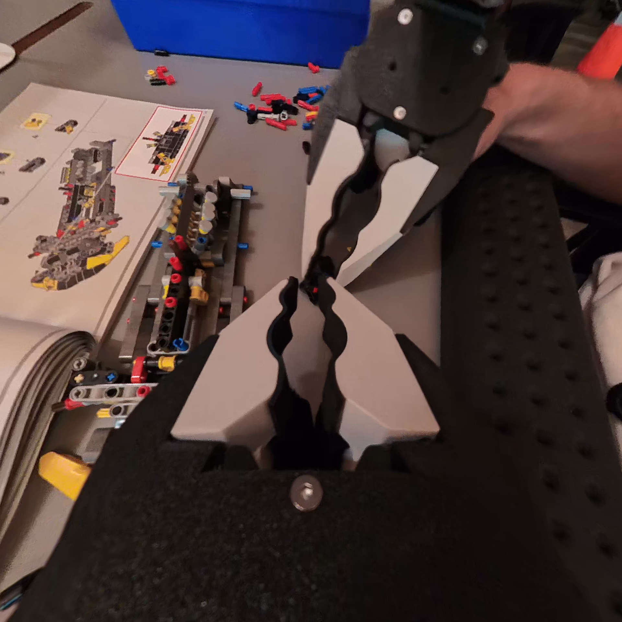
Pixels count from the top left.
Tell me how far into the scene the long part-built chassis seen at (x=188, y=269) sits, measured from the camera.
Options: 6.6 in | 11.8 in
6.6 in

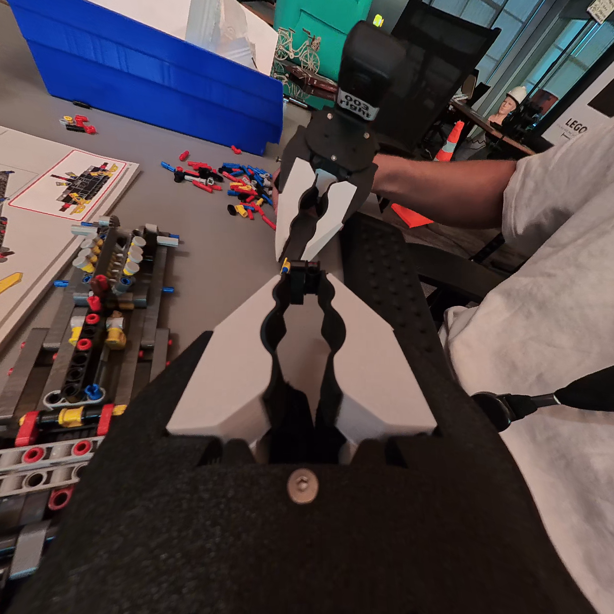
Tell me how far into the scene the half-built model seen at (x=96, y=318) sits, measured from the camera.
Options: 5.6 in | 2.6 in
5.6 in

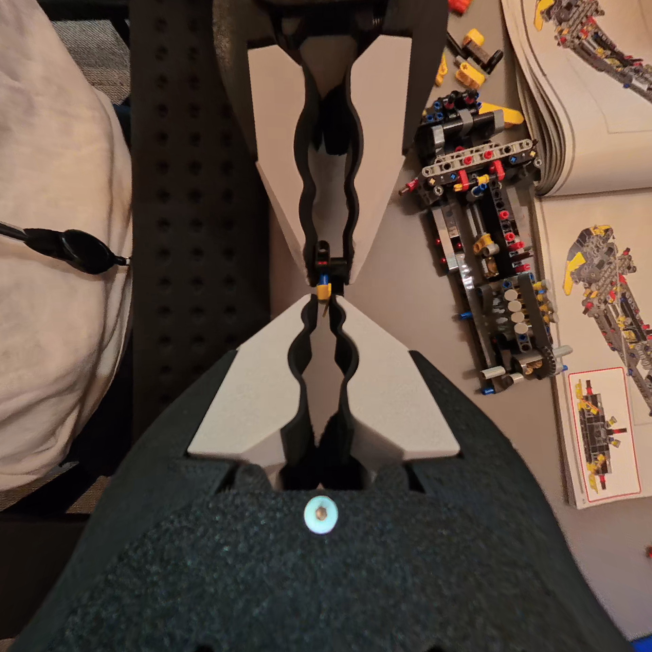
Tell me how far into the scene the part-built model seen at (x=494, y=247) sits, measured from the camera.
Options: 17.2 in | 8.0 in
8.0 in

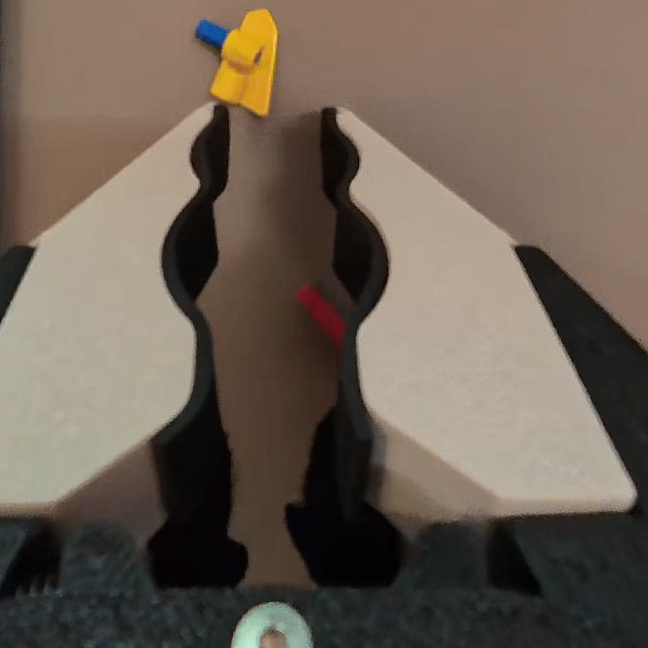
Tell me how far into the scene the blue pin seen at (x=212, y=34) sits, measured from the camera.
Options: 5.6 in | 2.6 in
5.6 in

